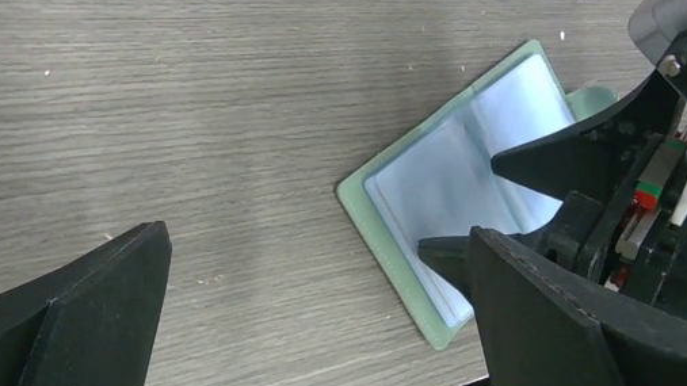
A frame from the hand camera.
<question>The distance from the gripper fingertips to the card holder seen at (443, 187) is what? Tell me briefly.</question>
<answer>About 0.177 meters straight-line.</answer>
